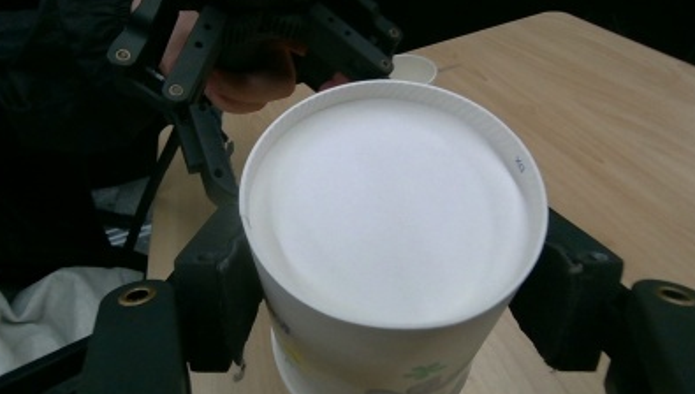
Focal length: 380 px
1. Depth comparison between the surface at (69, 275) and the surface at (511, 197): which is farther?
The surface at (69, 275)
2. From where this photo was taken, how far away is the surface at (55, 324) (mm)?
~309 mm
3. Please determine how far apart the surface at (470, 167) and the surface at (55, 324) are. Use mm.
~367 mm
